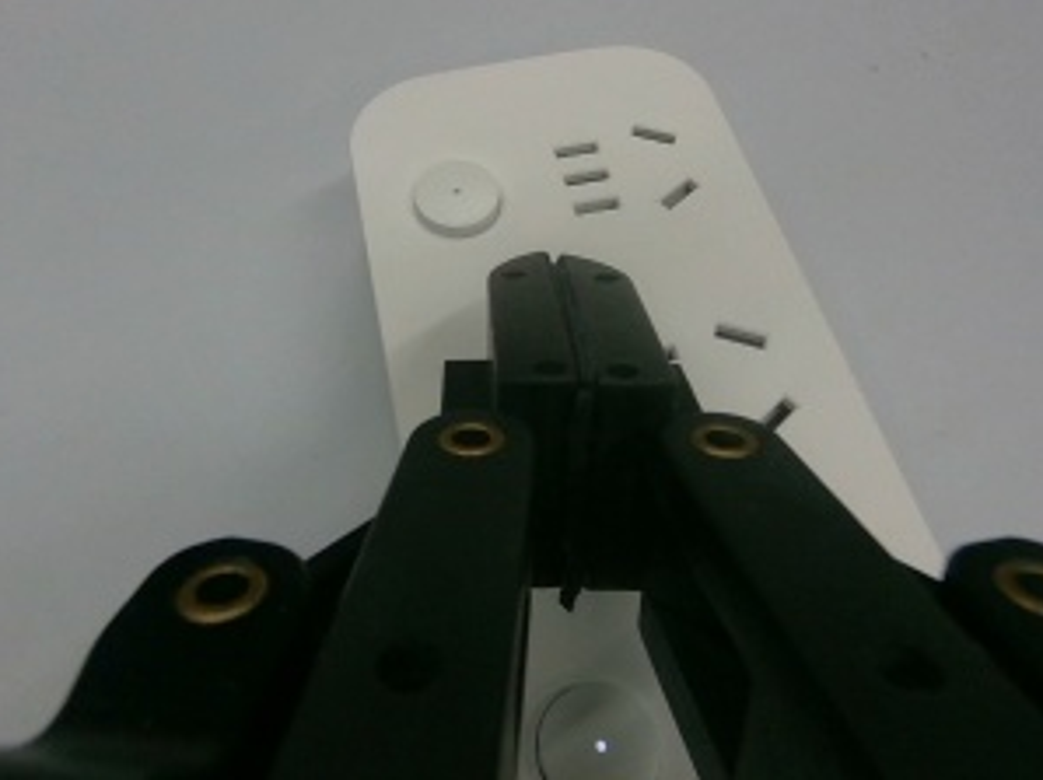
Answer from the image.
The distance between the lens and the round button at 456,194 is 13.0cm.
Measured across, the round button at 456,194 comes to 1.5cm.
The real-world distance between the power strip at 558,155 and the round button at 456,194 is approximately 2.1cm.
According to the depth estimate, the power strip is 13.6cm from the camera.
